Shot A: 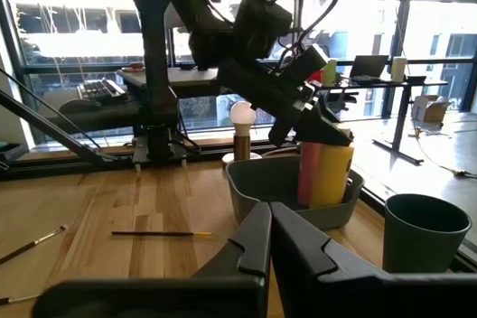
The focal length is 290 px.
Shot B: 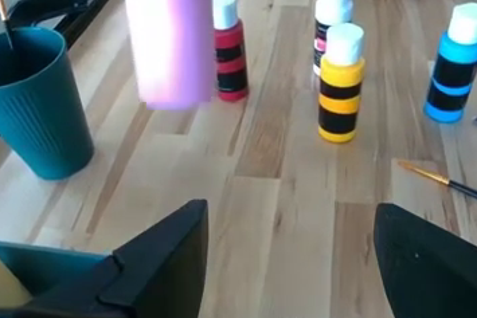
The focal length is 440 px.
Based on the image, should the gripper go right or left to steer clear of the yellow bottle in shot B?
left
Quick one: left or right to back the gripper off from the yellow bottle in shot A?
left
